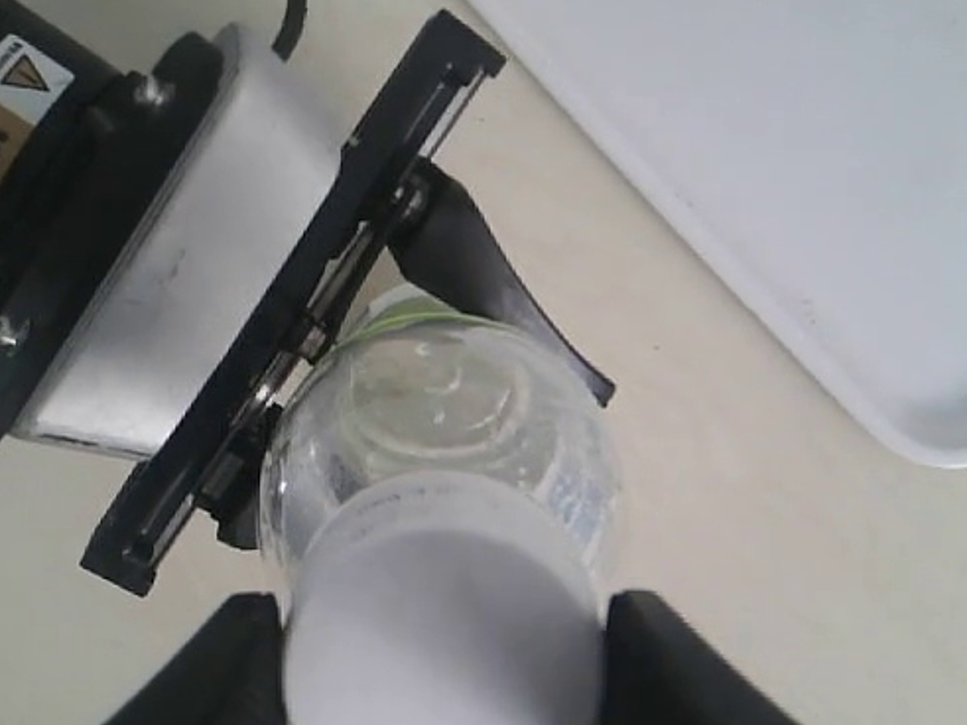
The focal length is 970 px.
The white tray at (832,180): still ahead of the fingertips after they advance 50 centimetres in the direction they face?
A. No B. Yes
A.
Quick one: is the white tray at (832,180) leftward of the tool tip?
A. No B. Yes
A.
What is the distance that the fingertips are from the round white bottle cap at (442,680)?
0.9 centimetres
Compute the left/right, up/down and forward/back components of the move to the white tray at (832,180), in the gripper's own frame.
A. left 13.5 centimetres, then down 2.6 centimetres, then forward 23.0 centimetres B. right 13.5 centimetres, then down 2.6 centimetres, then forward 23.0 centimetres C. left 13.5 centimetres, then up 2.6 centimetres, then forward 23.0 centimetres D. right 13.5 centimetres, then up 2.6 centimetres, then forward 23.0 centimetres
D.
